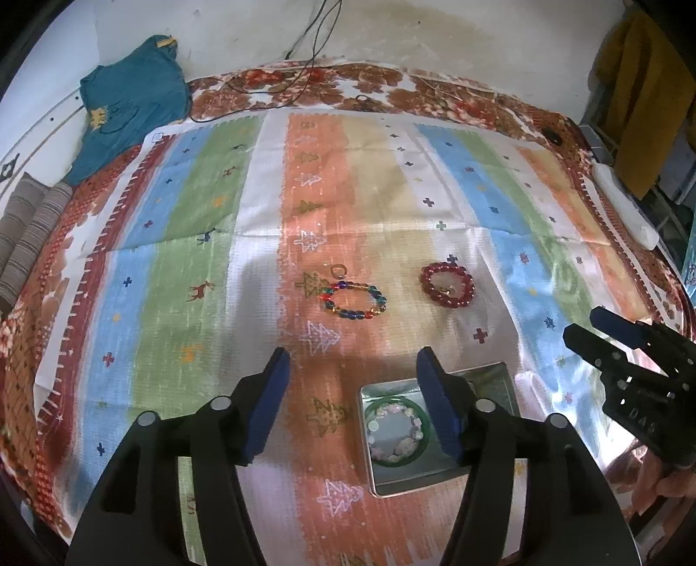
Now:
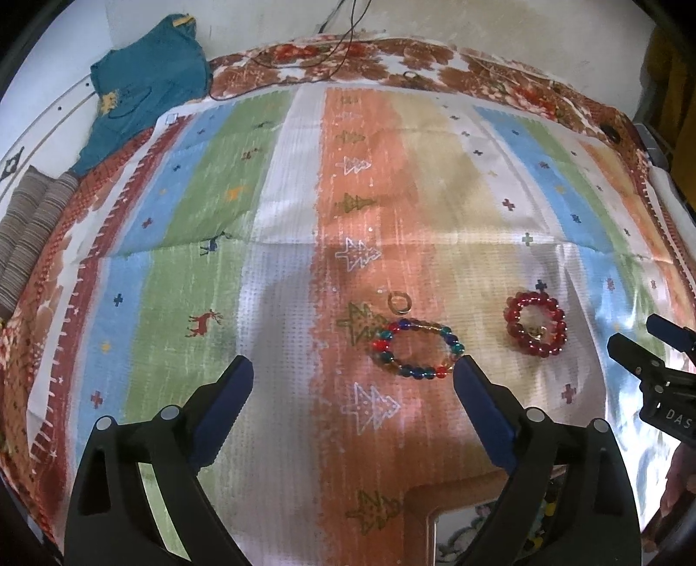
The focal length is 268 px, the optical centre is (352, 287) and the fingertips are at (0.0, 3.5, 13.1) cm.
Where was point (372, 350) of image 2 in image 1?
[319, 301]
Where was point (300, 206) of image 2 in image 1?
[269, 209]
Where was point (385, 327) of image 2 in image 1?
[328, 287]
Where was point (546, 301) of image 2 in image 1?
[454, 269]
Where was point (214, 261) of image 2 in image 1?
[208, 248]
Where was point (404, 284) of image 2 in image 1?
[342, 259]
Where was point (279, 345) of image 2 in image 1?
[256, 299]
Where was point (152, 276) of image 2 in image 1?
[157, 262]
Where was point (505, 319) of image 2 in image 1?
[420, 281]
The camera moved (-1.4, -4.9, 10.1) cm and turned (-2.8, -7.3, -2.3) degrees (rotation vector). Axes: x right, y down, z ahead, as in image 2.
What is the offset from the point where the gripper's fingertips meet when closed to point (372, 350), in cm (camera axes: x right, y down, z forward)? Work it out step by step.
Match in image 1: (319, 301)
Lens distortion: small
Without the rotation = (319, 301) rotated by (2.8, 7.3, 2.3) degrees = (353, 287)
Shift in y = 287 - 350 = -63 px
Pixels from centre = 287 - 287 = 0 px
Depth = (focal length · move down - pixels from centre · move ahead) / shift = (268 · (-4.9) - 0 · 10.1) / (-63) = (-1313.2 - 0) / (-63) = -1313.2 / (-63) = 20.8 cm
Right of the camera = (x - centre x) · depth / focal length = (372 - 352) · 20.8 / 268 = 1.6 cm
Down from the camera = (y - centre y) · depth / focal length = (350 - 287) · 20.8 / 268 = 4.9 cm
From the fingertips = (right, down, depth) - fingertips = (1.6, 4.9, 20.8) - (0.0, 3.5, 13.1) = (1.6, 1.4, 7.7) cm
Would closing now pinch that exact spot? no
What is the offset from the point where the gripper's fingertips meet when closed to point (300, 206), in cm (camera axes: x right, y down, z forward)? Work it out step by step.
Match in image 1: (269, 209)
Lens distortion: too large to triangulate
Depth ≈ 27.2 cm
Right of the camera ≈ -5.6 cm
Down from the camera ≈ -8.6 cm
From the fingertips = (right, down, depth) - fingertips = (-5.6, -8.6, 27.2) - (0.0, 3.5, 13.1) = (-5.6, -12.1, 14.1) cm
Would closing now pinch that exact spot? no
